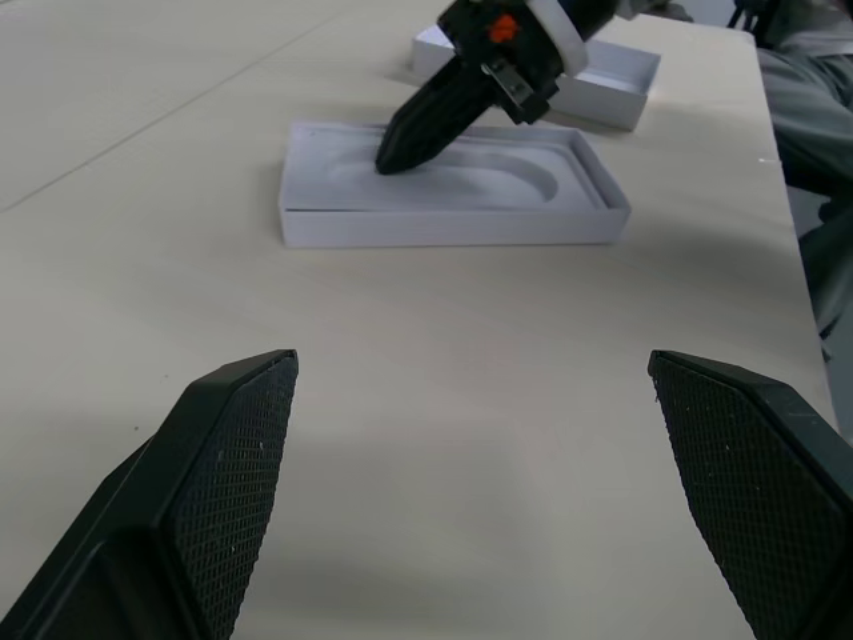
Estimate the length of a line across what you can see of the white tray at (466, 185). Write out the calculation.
Actual span ≈ 17.9 cm
Opposite edges: (283, 185), (616, 185)
Span in the image = 616 − 283 = 333 px
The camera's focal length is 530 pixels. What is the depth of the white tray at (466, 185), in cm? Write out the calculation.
Depth = focal length × actual span ÷ span in the image = 530 × 17.9 ÷ 333 = 28.5 cm
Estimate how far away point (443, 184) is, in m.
0.287
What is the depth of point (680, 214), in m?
0.298
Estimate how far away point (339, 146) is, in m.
0.303
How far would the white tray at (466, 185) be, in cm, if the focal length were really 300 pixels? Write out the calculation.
Depth = focal length × actual span ÷ span in the image = 300 × 17.9 ÷ 333 = 16.1 cm
